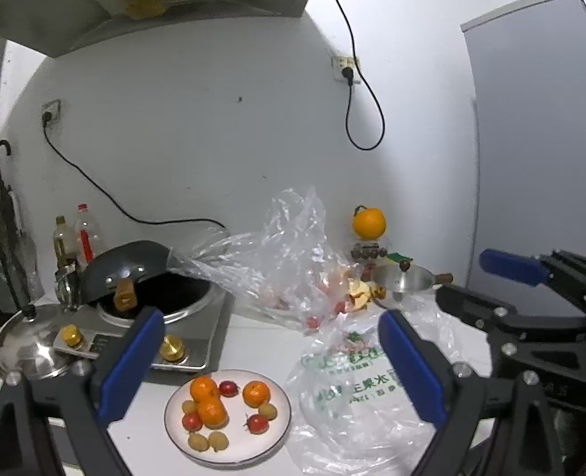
**So how far away from us is the white table @ column 253, row 341 in this picture?**
Around 525 millimetres

**So how far away from us is the point at column 315, row 439 in this picture?**
Around 295 millimetres

**So how far away from us is the induction cooker @ column 190, row 319 in this picture?**
Around 462 millimetres

**So how far away from us is the point at column 54, row 110 in this picture?**
Around 587 millimetres

